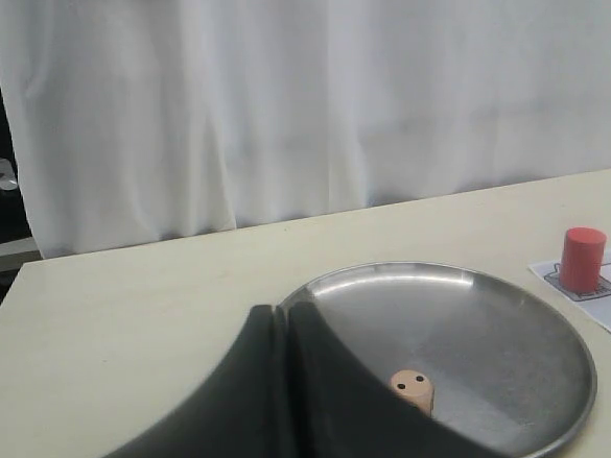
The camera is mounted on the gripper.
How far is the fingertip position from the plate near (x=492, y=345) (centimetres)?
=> roughly 35.9 cm
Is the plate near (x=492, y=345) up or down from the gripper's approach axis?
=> down
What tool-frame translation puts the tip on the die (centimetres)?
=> right: 8.9 cm, down: 16.0 cm, forward: 19.5 cm
